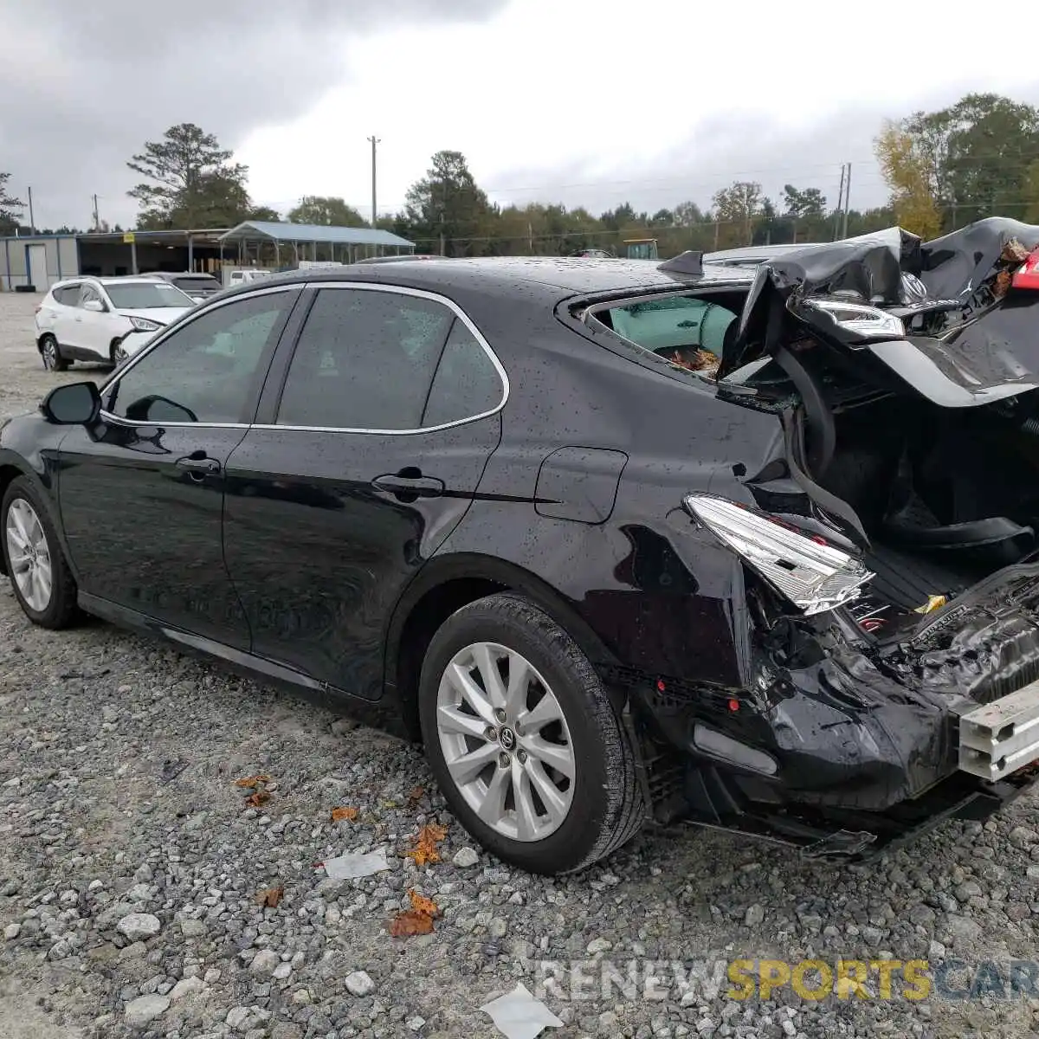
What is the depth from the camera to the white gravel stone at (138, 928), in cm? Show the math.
Opposite edges: (117, 929), (161, 922)
True span across the line of sight ≈ 11.5 cm
Span in the image = √((161 − 117)² + (929 − 922)²) = 45 px
Focal length ≈ 1060 px
Depth = focal length × true span ÷ span in the image = 1060 × 11.5 ÷ 45 = 270.9 cm
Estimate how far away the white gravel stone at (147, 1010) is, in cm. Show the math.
Opposite edges: (125, 1021), (168, 997)
True span across the line of sight ≈ 11.3 cm
Span in the image = √((168 − 125)² + (1021 − 997)²) = 49 px
Depth = focal length × true span ÷ span in the image = 1060 × 11.3 ÷ 49 = 244.4 cm
